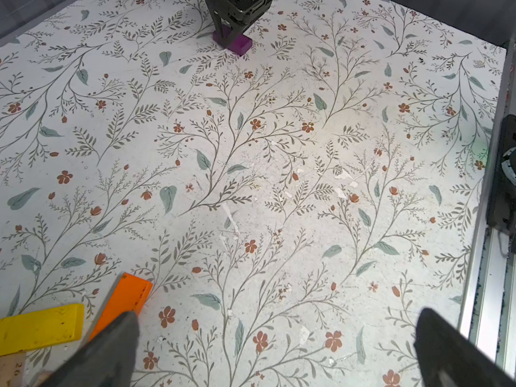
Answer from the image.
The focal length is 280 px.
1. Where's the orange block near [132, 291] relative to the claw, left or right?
left
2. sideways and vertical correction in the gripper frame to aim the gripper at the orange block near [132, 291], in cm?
13.8 cm left, 13.8 cm down
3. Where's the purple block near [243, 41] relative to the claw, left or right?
left
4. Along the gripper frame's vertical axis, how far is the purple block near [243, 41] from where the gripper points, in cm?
4.8 cm up
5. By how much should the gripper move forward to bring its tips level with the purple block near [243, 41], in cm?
42.1 cm
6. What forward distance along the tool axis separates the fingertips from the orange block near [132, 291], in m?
0.128 m
